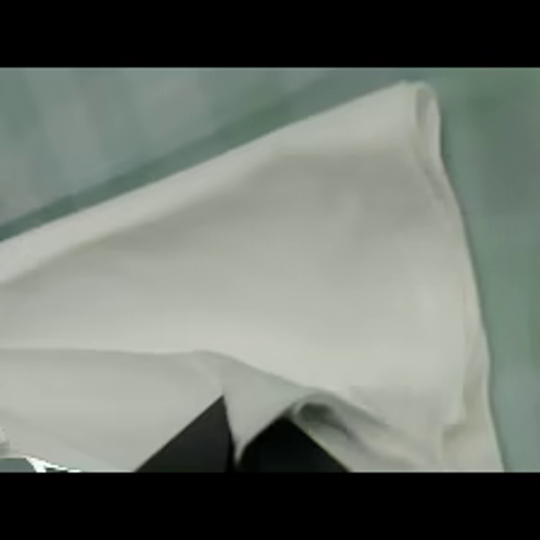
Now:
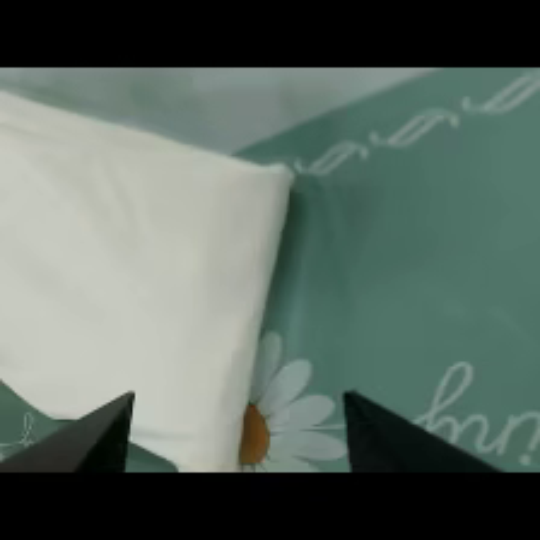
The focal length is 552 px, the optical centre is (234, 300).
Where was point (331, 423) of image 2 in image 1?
out of view
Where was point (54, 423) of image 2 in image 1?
out of view
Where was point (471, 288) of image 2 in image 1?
out of view
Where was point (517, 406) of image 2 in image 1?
out of view
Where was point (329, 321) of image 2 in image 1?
out of view
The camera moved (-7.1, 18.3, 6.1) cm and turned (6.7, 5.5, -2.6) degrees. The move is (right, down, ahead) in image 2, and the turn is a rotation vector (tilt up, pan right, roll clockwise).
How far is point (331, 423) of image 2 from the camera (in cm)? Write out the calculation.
In image 1: out of view, so can't triangulate
Estimated depth ~ 26.8 cm
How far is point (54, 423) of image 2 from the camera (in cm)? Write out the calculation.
In image 1: out of view, so can't triangulate
Estimated depth ~ 40.8 cm
